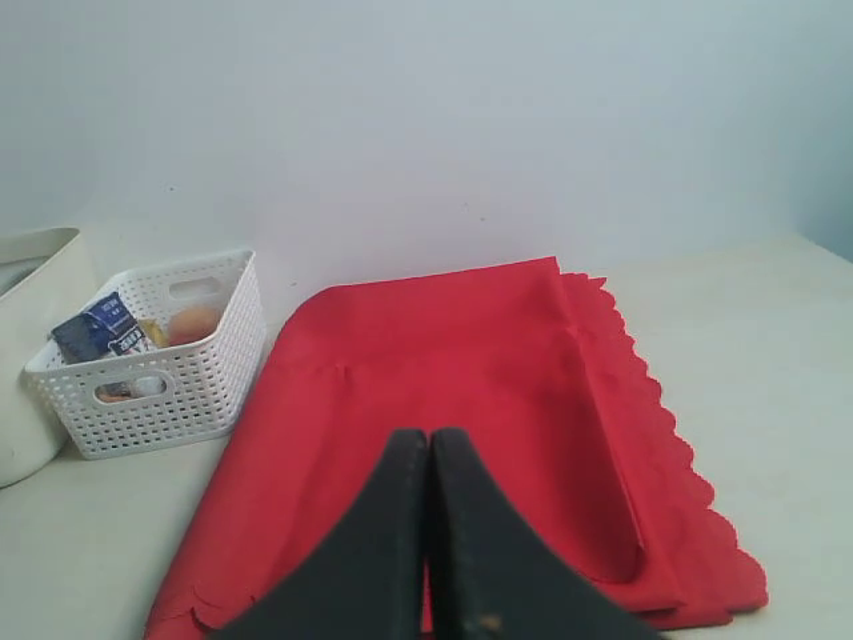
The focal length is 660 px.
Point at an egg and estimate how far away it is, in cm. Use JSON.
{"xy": [191, 326], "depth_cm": 67.2}
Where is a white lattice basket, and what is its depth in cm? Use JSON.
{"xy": [208, 374], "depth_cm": 50.6}
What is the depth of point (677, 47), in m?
0.620
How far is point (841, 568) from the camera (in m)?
0.339
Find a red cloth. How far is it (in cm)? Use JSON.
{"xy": [513, 354], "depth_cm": 55.0}
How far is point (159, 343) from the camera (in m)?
0.604
